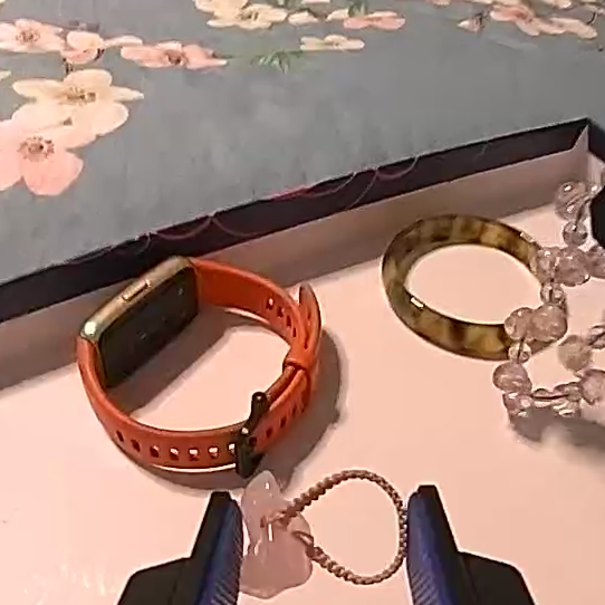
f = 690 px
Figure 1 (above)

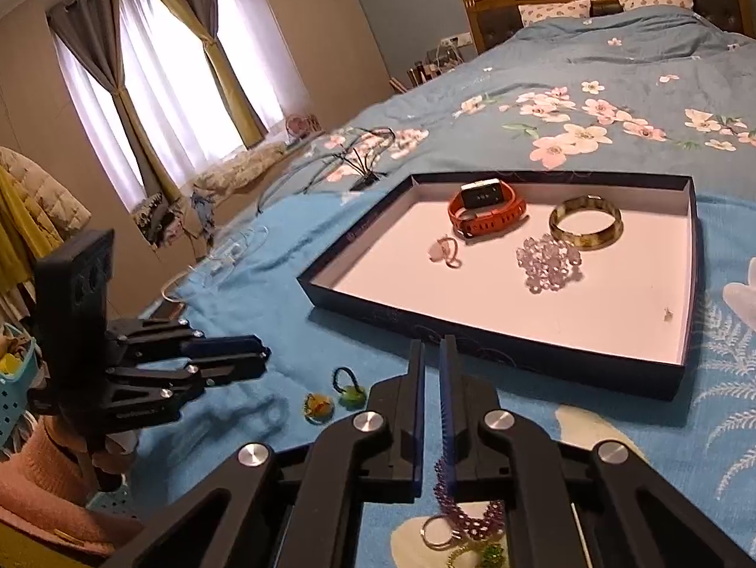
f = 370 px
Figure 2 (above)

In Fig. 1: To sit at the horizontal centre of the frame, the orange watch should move right.
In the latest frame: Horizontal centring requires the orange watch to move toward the left.
